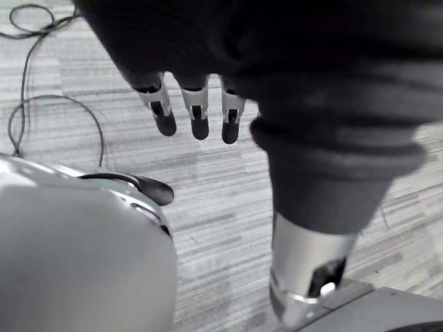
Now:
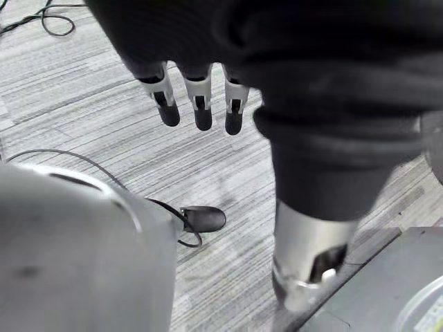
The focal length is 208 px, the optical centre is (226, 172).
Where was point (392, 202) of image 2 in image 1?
[371, 259]
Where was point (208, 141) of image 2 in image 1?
[224, 158]
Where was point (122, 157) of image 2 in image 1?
[147, 151]
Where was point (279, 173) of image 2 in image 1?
on the gripper
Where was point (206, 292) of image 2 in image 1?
[185, 294]
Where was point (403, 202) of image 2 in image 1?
[381, 262]
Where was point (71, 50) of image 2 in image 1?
hidden
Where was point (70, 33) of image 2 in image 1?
hidden
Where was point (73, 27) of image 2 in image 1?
hidden
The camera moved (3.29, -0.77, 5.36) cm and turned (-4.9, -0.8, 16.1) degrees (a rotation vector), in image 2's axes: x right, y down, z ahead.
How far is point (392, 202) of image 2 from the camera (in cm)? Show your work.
In image 1: (371, 259)
Lens distortion: small
Without the rotation = (371, 259) rotated by (4.9, 0.8, -16.1) degrees = (388, 197)
Disparity in y = 197 − 202 = -5 px, too small to triangulate
Depth by eye ≈ 62.6 cm
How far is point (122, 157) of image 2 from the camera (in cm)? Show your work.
In image 1: (147, 151)
Lens distortion: small
Without the rotation = (147, 151) rotated by (4.9, 0.8, -16.1) degrees = (144, 156)
Disparity in x = 144 − 122 = 22 px
Pixels from centre = 144 − 226 = -82 px
Depth = (focal length × move right − pixels from centre × move ahead) ÷ disparity = (208 × 3.29 − (-82) × 5.36) ÷ 22 = (684.32 − (-439.52)) ÷ 22 = 1123.84 ÷ 22 = 51.1 cm
